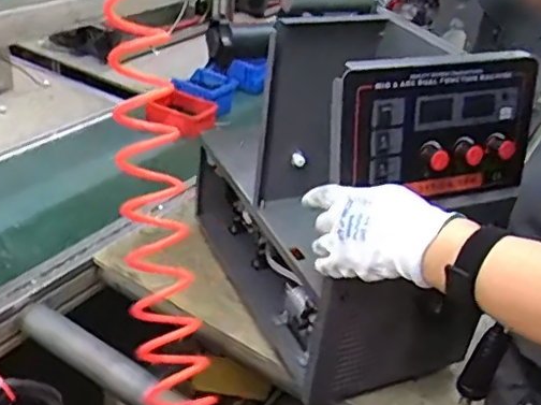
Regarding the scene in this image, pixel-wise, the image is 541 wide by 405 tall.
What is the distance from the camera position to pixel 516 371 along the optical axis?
0.64 m

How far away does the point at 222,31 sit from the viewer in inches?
32.74

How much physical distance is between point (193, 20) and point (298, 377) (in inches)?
57.42

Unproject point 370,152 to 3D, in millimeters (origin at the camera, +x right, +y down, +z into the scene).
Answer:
(97, -49, 616)

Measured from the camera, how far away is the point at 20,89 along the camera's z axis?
146.2 centimetres

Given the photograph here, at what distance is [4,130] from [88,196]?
0.31 meters

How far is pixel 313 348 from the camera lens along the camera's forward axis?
720 mm

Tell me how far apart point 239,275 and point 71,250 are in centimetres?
27.4

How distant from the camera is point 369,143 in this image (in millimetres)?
613

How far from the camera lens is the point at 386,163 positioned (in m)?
0.62

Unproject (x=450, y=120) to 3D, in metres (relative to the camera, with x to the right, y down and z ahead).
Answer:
(0.182, -0.082, 0.646)

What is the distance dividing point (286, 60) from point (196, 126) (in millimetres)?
598

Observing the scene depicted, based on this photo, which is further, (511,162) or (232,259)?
(232,259)

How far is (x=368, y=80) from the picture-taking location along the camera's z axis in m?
0.59

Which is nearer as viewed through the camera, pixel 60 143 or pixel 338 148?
pixel 338 148

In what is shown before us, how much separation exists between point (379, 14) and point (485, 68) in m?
0.17

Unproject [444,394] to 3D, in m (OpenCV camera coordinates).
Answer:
(0.221, 0.243, 0.805)

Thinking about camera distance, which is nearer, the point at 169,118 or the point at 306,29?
the point at 306,29

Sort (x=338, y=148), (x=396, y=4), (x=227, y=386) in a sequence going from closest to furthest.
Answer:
(x=338, y=148), (x=227, y=386), (x=396, y=4)

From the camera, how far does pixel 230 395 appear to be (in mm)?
1257

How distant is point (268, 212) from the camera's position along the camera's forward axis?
816mm

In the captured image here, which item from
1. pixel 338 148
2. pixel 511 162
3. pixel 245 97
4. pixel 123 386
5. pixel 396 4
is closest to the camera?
pixel 338 148

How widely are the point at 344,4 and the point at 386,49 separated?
7.4 cm
